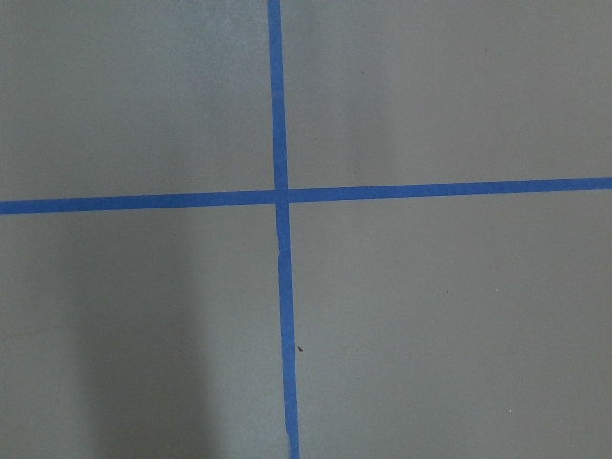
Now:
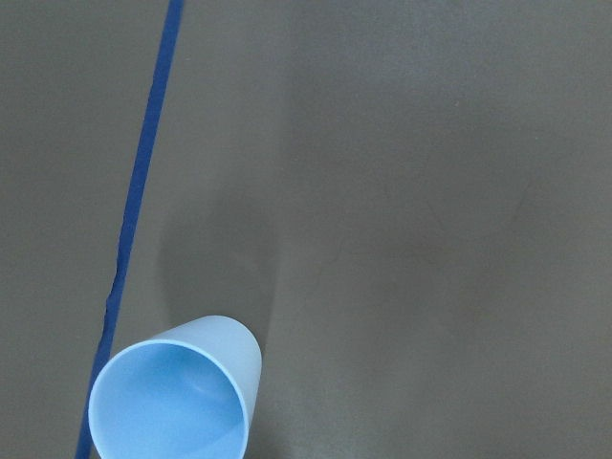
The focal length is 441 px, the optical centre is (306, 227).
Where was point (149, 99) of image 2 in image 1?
out of view
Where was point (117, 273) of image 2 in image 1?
out of view
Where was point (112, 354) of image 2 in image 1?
out of view
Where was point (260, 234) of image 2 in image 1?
out of view
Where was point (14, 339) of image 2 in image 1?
out of view
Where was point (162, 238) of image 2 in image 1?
out of view
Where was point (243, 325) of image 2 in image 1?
out of view
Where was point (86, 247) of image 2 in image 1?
out of view
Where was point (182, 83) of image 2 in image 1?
out of view
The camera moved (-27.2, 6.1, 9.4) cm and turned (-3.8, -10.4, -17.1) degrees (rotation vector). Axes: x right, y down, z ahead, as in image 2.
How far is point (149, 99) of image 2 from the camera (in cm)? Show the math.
Match in image 1: out of view, so can't triangulate
Depth ~ 28.1 cm
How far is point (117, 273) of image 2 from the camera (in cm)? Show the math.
Match in image 1: out of view, so can't triangulate
Depth ~ 29.1 cm
